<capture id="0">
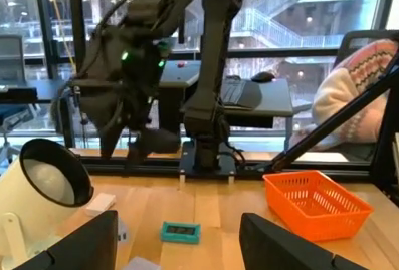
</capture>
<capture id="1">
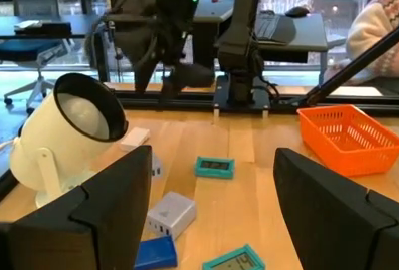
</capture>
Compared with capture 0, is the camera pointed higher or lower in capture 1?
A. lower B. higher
A
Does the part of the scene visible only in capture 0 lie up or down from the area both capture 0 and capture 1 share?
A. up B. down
A
